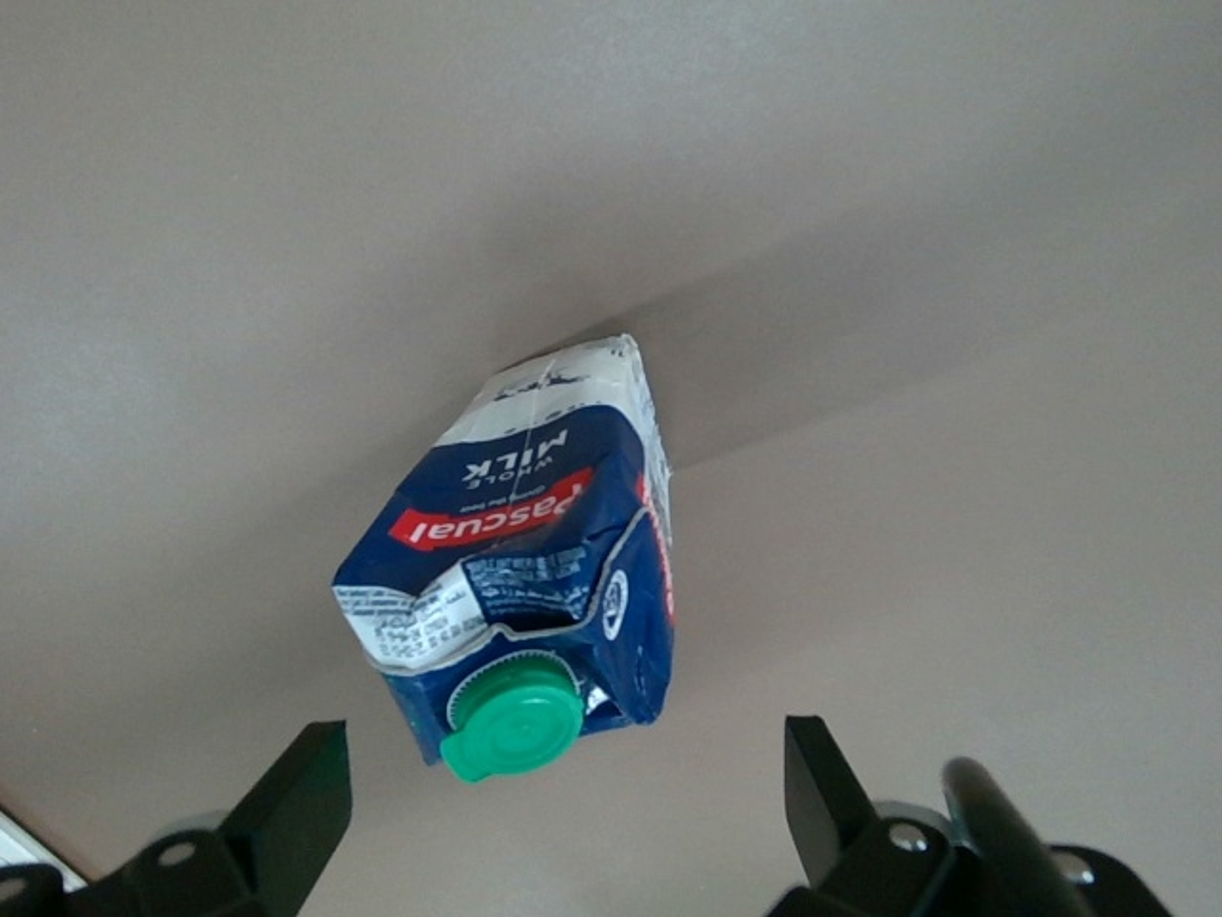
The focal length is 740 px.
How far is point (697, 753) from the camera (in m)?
0.451
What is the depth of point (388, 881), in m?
0.505
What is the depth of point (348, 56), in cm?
30.2
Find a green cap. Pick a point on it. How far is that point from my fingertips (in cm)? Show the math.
Where the fingertips would meet: at (566, 730), depth ≈ 16.4 cm
Green cap: at (520, 711), depth ≈ 18.1 cm
Ahead = object depth - fingertip depth = 18.1 - 16.4 = 1.7 cm
Right of the fingertips ≈ -1.3 cm
Down from the fingertips ≈ 0.2 cm
Total distance = √(ahead² + right² + down²) = √(1.7² + (-1.3)² + 0.2²) = 2.1 cm
